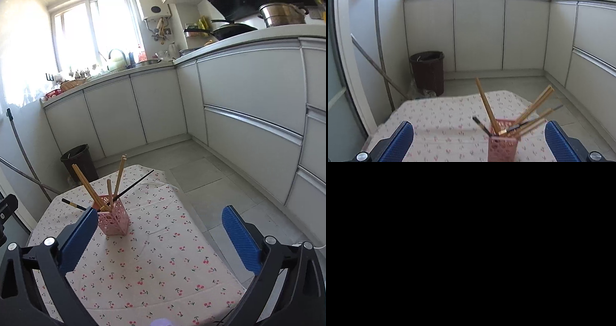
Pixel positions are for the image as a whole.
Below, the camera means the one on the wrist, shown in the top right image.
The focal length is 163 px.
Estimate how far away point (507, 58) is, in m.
1.38
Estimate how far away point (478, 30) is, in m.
1.25
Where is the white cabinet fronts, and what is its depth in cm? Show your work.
Location: (479, 32)
Endpoints: (454, 33), (503, 32)
Span in pixels = sqrt((503 - 454)^2 + (33 - 32)^2) = 49 px
Physical span ≈ 39.0 cm
Depth = focal length * physical span / span in pixels = 163 * 39.0 / 49 = 129.7 cm
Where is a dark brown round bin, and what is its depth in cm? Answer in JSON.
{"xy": [428, 72], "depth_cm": 105.3}
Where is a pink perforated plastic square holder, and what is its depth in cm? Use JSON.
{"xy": [502, 148], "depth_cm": 35.6}
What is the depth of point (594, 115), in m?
0.77
